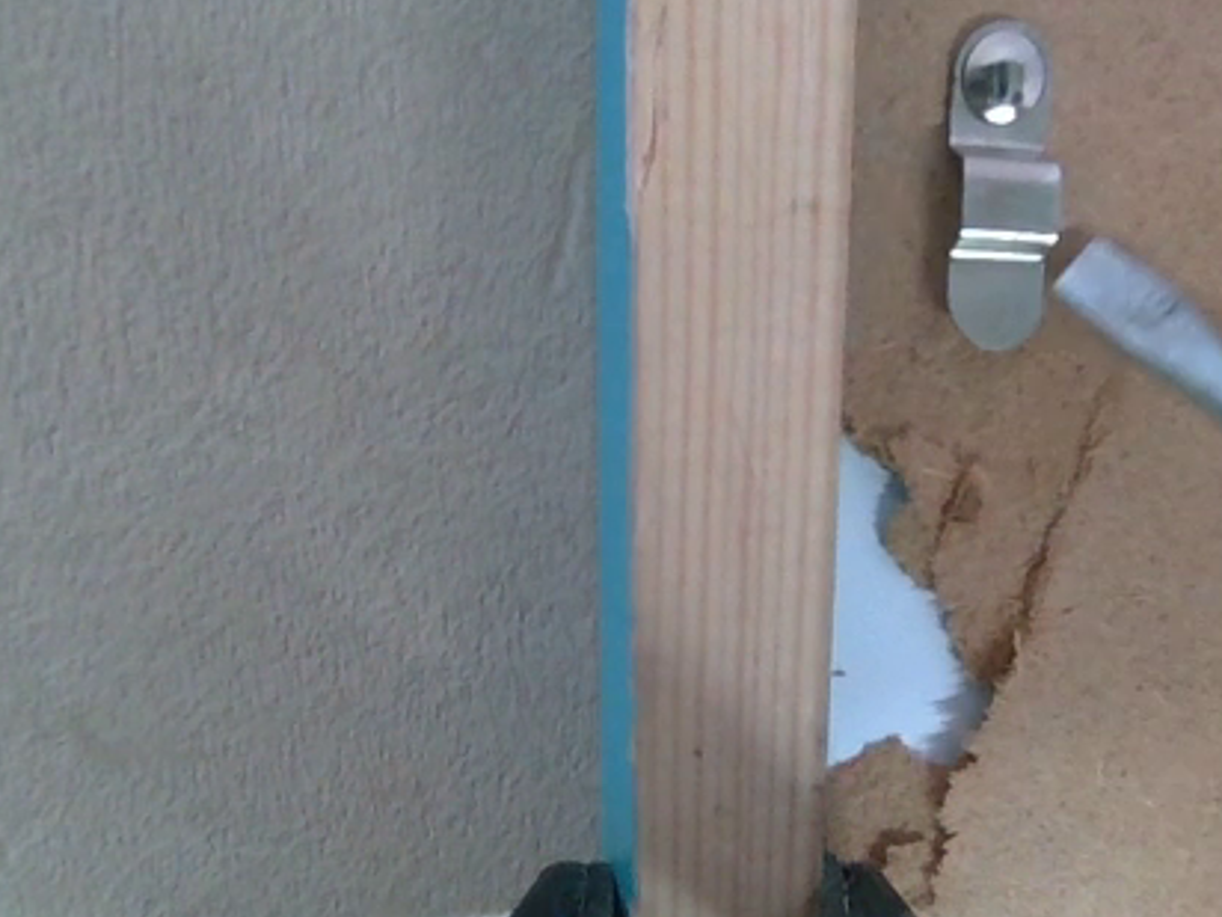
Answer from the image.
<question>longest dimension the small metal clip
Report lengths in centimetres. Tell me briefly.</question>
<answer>About 2.5 cm, I think.</answer>
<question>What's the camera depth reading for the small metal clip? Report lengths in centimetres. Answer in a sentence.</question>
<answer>It's 8.9 cm away.</answer>
